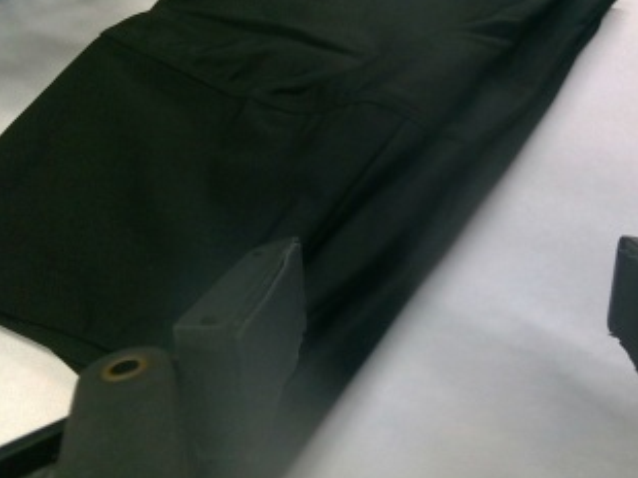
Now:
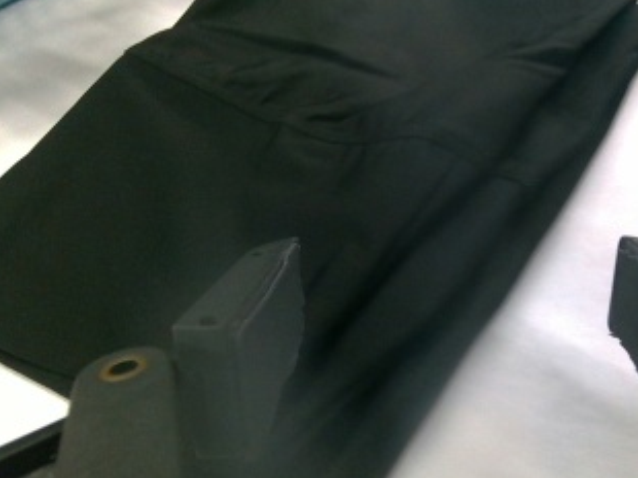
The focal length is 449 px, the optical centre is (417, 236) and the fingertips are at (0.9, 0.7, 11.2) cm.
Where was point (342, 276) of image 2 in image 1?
[297, 229]
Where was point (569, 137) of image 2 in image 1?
[513, 101]
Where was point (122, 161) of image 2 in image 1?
[101, 131]
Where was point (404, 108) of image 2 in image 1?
[358, 78]
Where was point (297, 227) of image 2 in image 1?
[256, 187]
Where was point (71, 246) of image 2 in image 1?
[51, 207]
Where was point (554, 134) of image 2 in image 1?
[499, 99]
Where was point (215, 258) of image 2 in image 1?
[183, 219]
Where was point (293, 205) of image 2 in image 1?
[255, 169]
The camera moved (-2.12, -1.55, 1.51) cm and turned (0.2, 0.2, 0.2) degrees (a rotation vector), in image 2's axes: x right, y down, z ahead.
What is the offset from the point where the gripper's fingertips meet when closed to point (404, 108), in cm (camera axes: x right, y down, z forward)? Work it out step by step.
Same point in image 1: (358, 78)
Lens distortion: small
Corrected for the turn = (358, 78) rotated by (-0.2, -0.2, -0.2) degrees = (356, 80)
Disparity in x = 356 − 404 = -48 px
Pixels from centre = 356 − 417 = -61 px
Depth = (focal length × move right − pixels from centre × move ahead) ÷ disparity = (449 × (-2.12) − (-61) × 1.51) ÷ (-48) = (-951.88 − (-92.11)) ÷ (-48) = -859.77 ÷ (-48) = 17.9 cm
Right of the camera = (x − centre x) × depth ÷ focal length = (404 − 417) × 17.9 ÷ 449 = -0.5 cm
Down from the camera = (y − centre y) × depth ÷ focal length = (108 − 236) × 17.9 ÷ 449 = -5.1 cm
From the fingertips = (right, down, depth) − fingertips = (-0.5, -5.1, 17.9) − (0.9, 0.7, 11.2) = (-1.4, -5.8, 6.7) cm
Between the fingers? no
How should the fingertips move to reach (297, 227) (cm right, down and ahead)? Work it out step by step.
Same point in image 1: (256, 187)
Lens distortion: small
Corrected for the turn = (256, 187) rotated by (-0.2, -0.2, -0.2) degrees = (254, 189)
Disparity in x = 254 − 297 = -43 px
Pixels from centre = 254 − 417 = -163 px
Depth = (focal length × move right − pixels from centre × move ahead) ÷ disparity = (449 × (-2.12) − (-163) × 1.51) ÷ (-43) = (-951.88 − (-246.13)) ÷ (-43) = -705.75 ÷ (-43) = 16.4 cm
Right of the camera = (x − centre x) × depth ÷ focal length = (297 − 417) × 16.4 ÷ 449 = -4.4 cm
Down from the camera = (y − centre y) × depth ÷ focal length = (227 − 236) × 16.4 ÷ 449 = -0.3 cm
From the fingertips = (right, down, depth) − fingertips = (-4.4, -0.3, 16.4) − (0.9, 0.7, 11.2) = (-5.3, -1.0, 5.2) cm
Between the fingers? no
